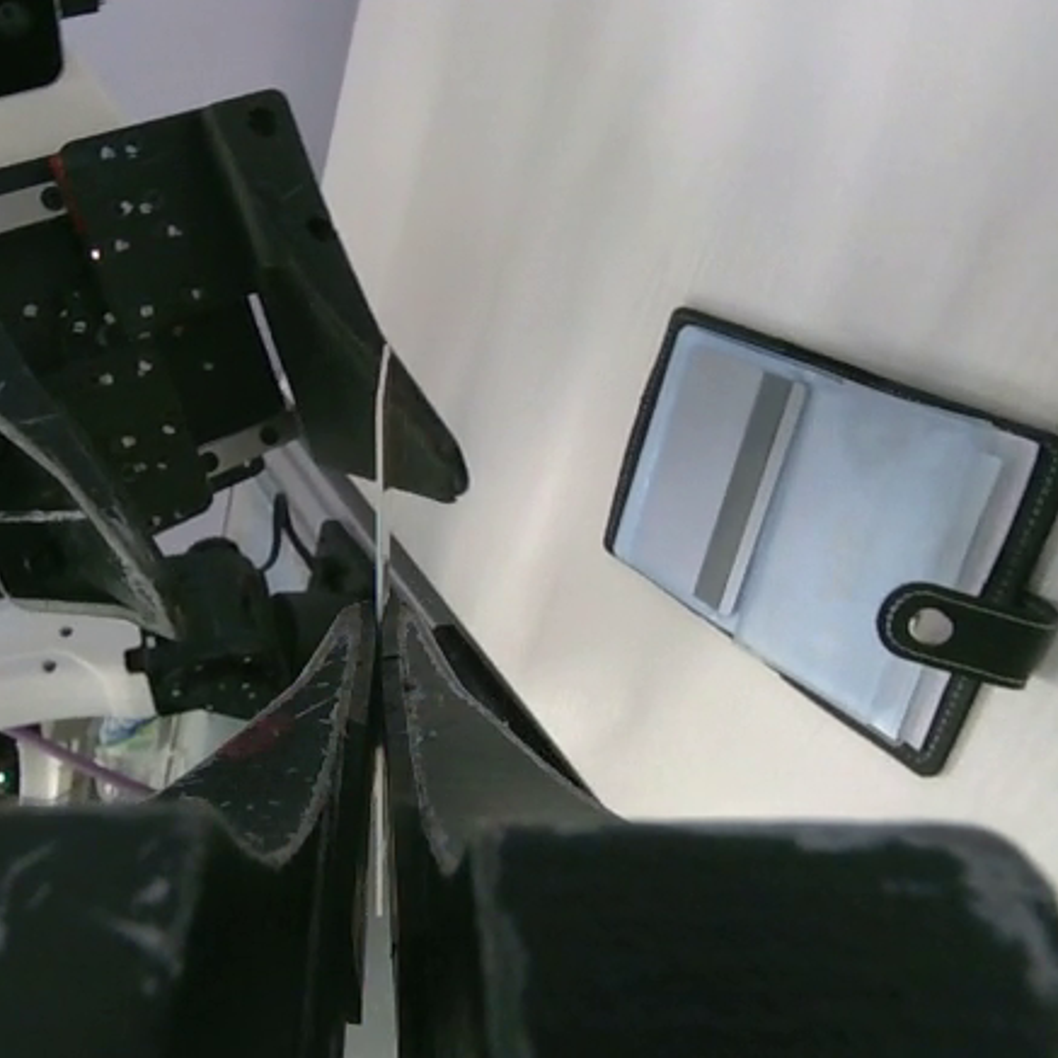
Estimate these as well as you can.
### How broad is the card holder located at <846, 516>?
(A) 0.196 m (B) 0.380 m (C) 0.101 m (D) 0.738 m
(C)

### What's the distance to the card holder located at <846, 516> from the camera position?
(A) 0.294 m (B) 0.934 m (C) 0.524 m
(A)

